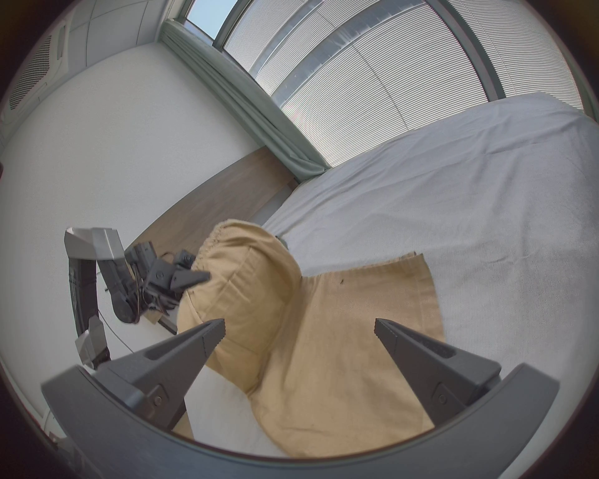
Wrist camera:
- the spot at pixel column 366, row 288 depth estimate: 22.8 cm
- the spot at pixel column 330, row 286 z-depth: 27.6 cm
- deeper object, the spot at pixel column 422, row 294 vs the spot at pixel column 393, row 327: the spot at pixel column 422, row 294
